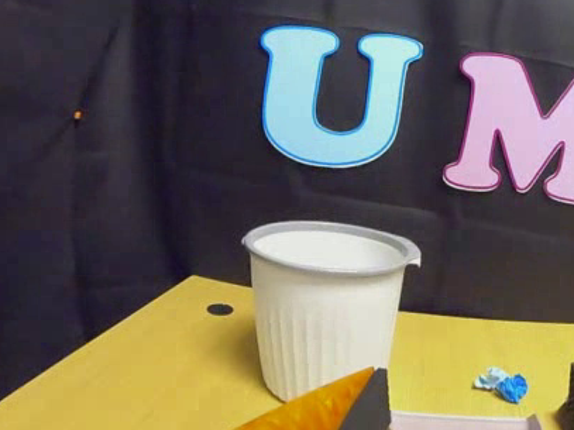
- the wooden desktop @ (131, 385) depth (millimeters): 613
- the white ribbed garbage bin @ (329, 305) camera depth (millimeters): 528
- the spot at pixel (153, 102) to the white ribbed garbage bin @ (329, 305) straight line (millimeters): 766
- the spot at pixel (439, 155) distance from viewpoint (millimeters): 847
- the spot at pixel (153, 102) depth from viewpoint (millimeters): 1044
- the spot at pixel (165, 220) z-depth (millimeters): 1089
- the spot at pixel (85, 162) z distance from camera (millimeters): 1029
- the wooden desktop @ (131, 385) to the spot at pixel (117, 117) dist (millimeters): 699
